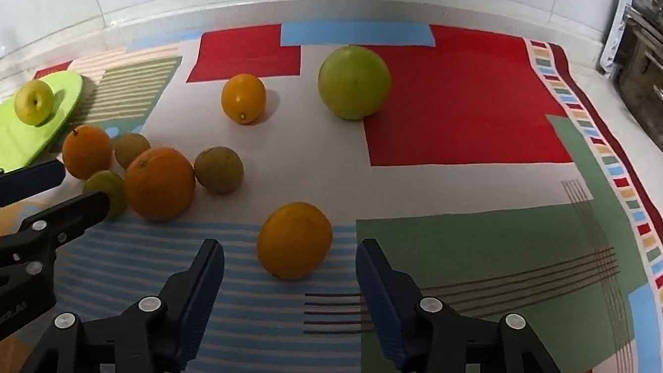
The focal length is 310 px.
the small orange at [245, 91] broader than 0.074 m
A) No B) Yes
A) No
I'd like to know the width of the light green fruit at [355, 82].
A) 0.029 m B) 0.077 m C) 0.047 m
C) 0.047 m
